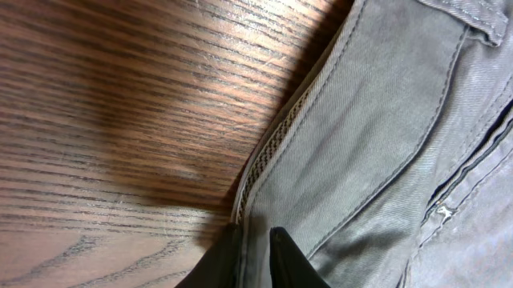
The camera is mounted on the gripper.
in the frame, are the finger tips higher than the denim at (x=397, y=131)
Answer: No.
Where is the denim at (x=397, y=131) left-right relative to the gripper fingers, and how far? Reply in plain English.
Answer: 63 millimetres right or so.
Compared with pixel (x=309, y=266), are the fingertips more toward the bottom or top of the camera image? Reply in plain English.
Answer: The fingertips are closer to the top edge than pixel (x=309, y=266).
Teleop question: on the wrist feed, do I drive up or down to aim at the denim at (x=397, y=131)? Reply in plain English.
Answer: Up, in the image.
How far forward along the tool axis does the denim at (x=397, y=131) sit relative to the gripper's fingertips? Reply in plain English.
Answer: Close to 34 millimetres.
